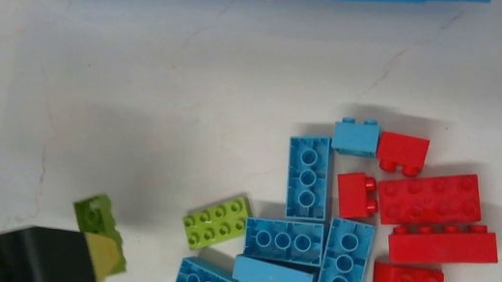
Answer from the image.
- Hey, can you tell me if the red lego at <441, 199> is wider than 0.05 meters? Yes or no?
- No
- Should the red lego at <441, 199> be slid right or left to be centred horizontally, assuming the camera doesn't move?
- Left
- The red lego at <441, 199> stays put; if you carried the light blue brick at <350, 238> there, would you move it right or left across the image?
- Right
